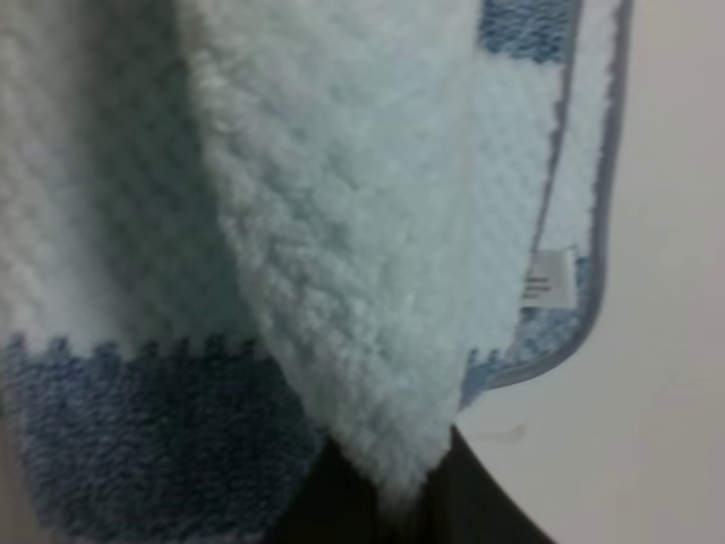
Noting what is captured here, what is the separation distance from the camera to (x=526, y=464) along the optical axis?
0.903 feet

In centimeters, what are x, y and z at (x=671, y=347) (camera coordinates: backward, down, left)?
(-29.4, 3.2, -12.9)

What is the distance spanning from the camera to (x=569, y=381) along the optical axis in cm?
27.4

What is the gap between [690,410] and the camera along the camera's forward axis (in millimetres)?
311

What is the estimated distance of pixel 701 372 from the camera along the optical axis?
307mm

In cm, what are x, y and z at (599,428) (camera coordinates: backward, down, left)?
(-28.8, 6.5, -9.7)

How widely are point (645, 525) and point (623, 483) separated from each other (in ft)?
0.104

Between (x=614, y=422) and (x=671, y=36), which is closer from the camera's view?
(x=671, y=36)

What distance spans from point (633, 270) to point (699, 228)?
0.123 ft

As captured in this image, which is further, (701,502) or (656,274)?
(701,502)

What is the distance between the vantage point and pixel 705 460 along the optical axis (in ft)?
1.071

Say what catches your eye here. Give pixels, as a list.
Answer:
- hem (600, 227)
- small white label (549, 278)
- cloth (341, 251)

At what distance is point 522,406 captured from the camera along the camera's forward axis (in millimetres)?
266

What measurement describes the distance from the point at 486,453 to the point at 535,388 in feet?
0.103

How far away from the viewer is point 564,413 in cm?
27.7

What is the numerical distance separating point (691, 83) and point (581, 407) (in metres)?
0.130

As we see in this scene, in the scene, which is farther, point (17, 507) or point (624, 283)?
point (624, 283)

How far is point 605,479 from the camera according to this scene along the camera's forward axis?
0.299 m
